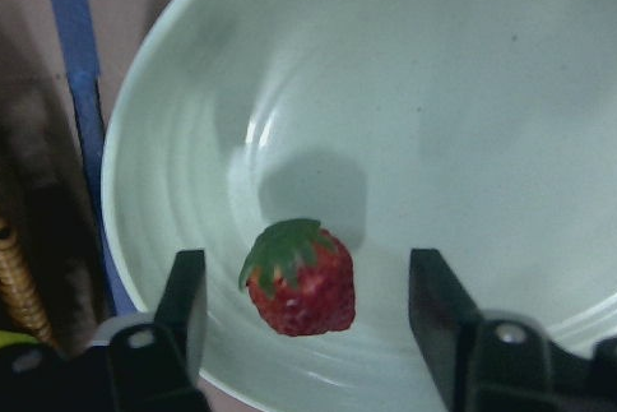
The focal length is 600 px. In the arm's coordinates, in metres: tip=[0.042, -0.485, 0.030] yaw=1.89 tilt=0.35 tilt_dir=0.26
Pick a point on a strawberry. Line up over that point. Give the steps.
Strawberry: at (297, 268)
Going straight down, the gripper lands at: (308, 242)
Error right in the picture ≈ -0.003 m
Error up in the picture ≈ -0.004 m
Picture right, in the arm's axes = (cos(yaw), sin(yaw)) = (cos(1.89), sin(1.89)) = (-0.314, 0.949)
Picture up, in the arm's axes = (-sin(yaw), cos(yaw)) = (-0.949, -0.314)
Move = error right × picture right + error up × picture up = -0.003 × (-0.314, 0.949) + (-0.004) × (-0.949, -0.314) = (0.005, -0.002) m
Target = tip + move = (0.042, -0.485) + (0.005, -0.002) = (0.047, -0.487) m
Distance to move = √(0.005² + (-0.002)²) = 0.005 m
Lined up to begin with (within 0.02 m)? 0.005 < 0.02, so yes
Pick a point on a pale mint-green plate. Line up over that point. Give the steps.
Pale mint-green plate: at (416, 60)
Going straight down, the gripper lands at: (308, 242)
Error right in the picture ≈ 0.027 m
Error up in the picture ≈ 0.052 m
Picture right, in the arm's axes = (cos(yaw), sin(yaw)) = (cos(1.89), sin(1.89)) = (-0.314, 0.949)
Picture up, in the arm's axes = (-sin(yaw), cos(yaw)) = (-0.949, -0.314)
Move = error right × picture right + error up × picture up = 0.027 × (-0.314, 0.949) + 0.052 × (-0.949, -0.314) = (-0.058, 0.009) m
Target = tip + move = (0.042, -0.485) + (-0.058, 0.009) = (-0.016, -0.476) m
Distance to move = √((-0.058)² + 0.009²) = 0.059 m
Lined up to begin with (within 0.02 m)? 0.059 ≥ 0.02, so no
